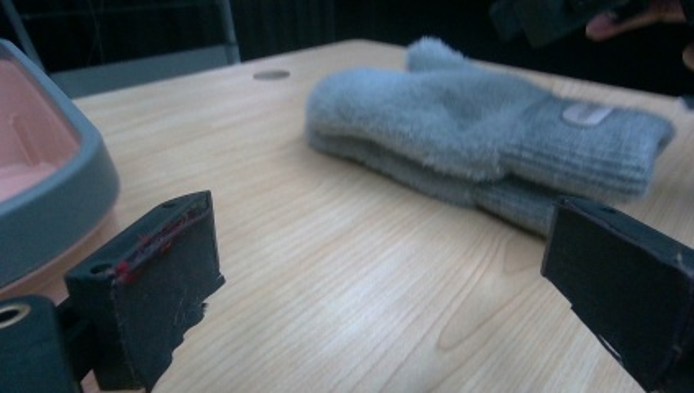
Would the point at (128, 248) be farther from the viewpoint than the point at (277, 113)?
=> Nope.
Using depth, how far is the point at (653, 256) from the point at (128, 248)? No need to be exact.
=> 9 centimetres.
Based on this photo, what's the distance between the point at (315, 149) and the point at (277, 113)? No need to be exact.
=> 9 centimetres.
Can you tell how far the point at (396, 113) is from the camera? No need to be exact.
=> 22 centimetres.
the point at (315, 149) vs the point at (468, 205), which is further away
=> The point at (315, 149).
